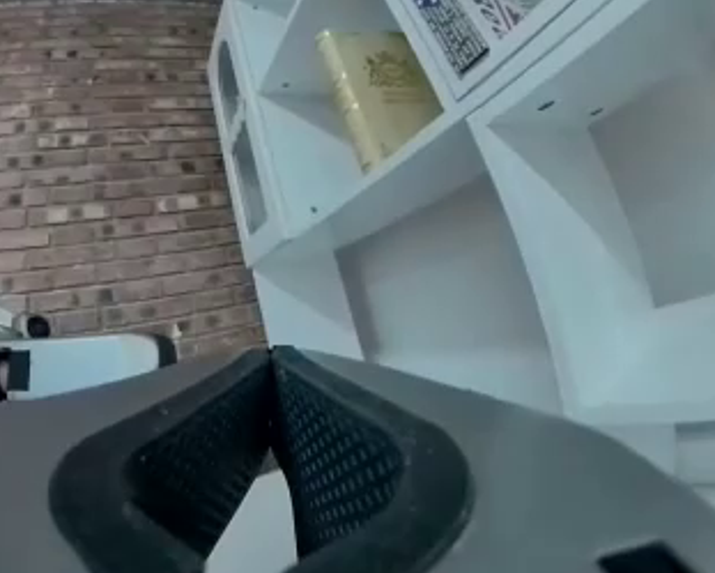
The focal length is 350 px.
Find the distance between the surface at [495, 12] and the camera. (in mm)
That's 259 millimeters.

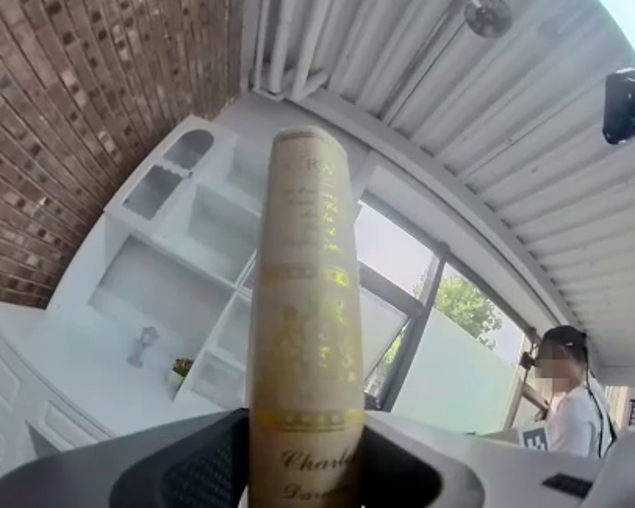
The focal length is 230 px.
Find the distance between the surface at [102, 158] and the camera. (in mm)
That's 788 millimeters.

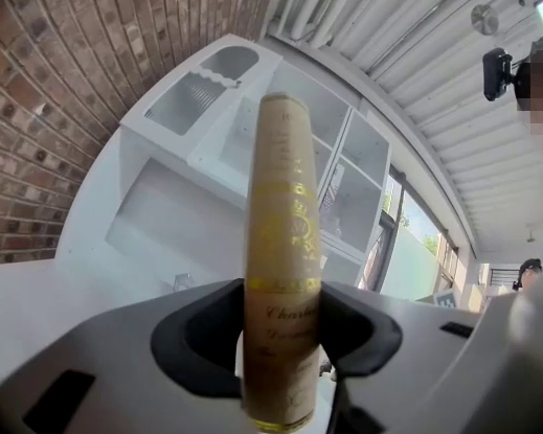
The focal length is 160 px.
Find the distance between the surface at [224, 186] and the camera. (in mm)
That's 447 millimeters.

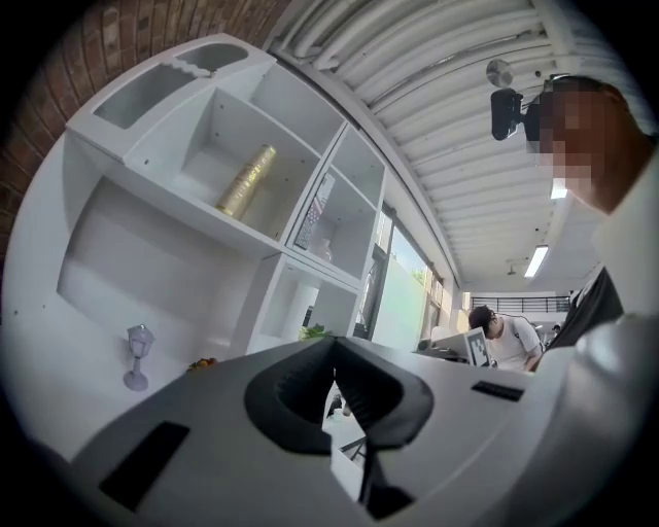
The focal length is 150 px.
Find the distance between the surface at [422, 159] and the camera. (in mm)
That's 1389 millimeters.

